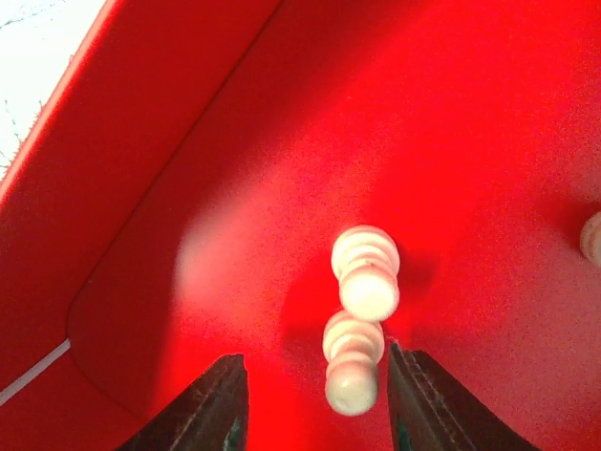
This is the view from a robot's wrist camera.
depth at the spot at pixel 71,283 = 102 millimetres.
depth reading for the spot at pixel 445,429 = 60 millimetres.
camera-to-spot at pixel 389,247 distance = 94 millimetres.
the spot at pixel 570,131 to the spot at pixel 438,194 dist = 32 millimetres.
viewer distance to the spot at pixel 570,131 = 89 millimetres.
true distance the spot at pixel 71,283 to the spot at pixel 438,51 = 102 millimetres.
